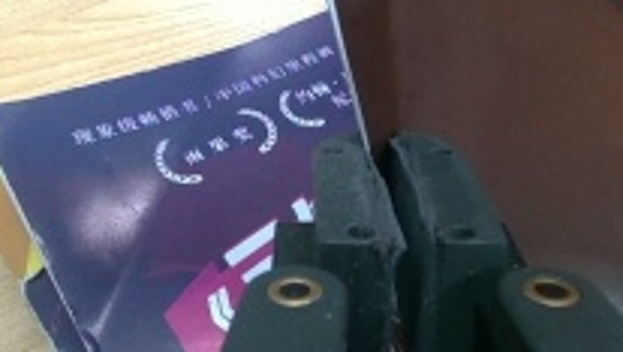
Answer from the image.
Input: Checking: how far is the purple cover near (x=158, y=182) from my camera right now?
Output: roughly 144mm
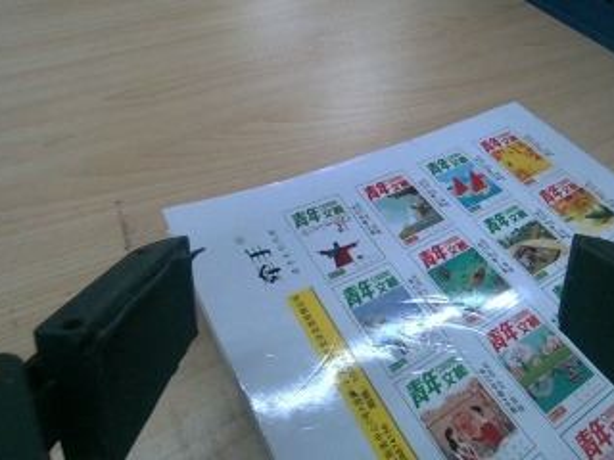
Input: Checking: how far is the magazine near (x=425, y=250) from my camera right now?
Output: roughly 153mm
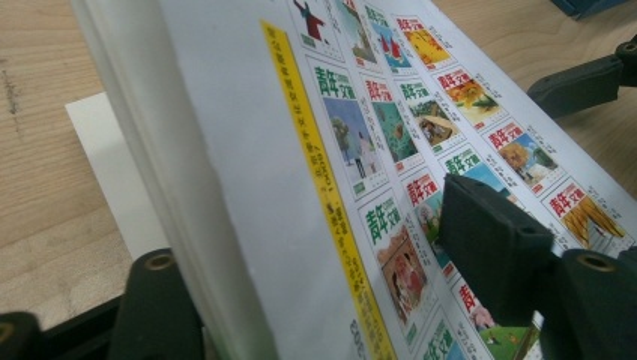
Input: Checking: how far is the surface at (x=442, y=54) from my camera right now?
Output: roughly 162mm
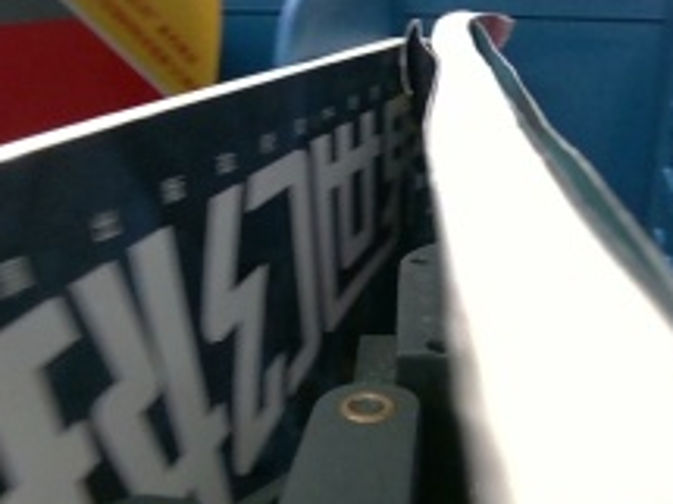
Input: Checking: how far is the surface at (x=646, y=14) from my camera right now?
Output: roughly 180mm
